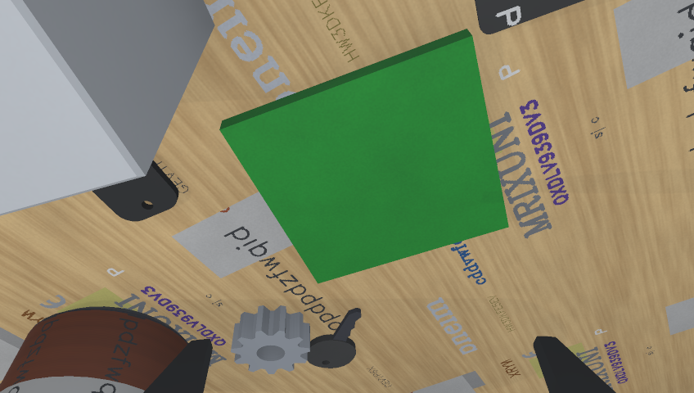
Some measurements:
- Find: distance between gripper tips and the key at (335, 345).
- 4.3 in
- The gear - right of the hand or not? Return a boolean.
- False
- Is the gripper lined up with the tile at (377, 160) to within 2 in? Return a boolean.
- True
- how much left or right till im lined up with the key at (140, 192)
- 3.0 in to the left
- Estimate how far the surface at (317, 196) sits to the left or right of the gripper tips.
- 0.6 in to the left
